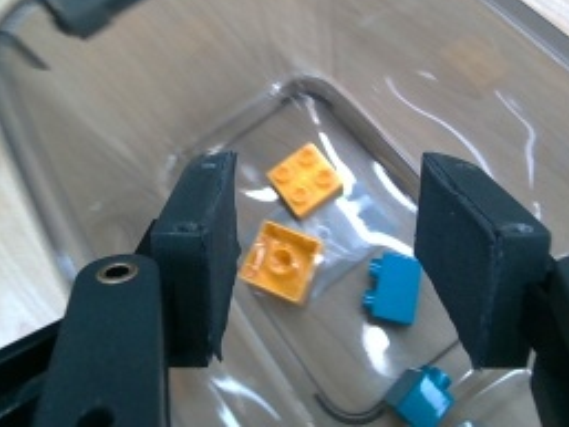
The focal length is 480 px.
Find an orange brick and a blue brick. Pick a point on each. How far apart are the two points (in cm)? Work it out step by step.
Orange brick: at (304, 178), depth ≈ 26.5 cm
Blue brick: at (388, 299), depth ≈ 22.7 cm
Offset across the image ≈ 6.8 cm
Depth offset = 26.5 − 22.7 = 3.8 cm
Total distance = √(offset across the image² + depth offset²) = √(6.8² + 3.8²) = 7.8 cm
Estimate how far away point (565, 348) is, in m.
0.065
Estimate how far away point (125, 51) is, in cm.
22.9
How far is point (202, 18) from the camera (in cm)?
24.4
